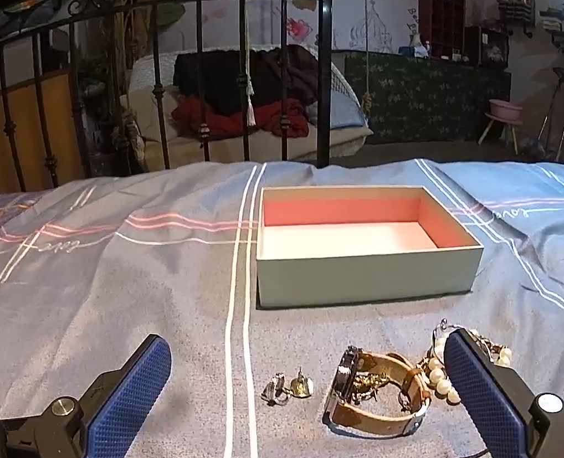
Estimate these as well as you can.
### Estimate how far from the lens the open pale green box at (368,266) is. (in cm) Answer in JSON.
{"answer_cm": 26.2}

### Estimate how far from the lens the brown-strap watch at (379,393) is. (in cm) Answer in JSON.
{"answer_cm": 19.0}

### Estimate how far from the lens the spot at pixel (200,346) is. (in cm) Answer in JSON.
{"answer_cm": 22.8}

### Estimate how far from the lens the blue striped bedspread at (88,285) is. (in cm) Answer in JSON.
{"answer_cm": 29.5}

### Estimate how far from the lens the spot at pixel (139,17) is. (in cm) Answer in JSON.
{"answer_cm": 164.2}

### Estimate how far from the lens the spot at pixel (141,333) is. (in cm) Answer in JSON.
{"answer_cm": 24.0}

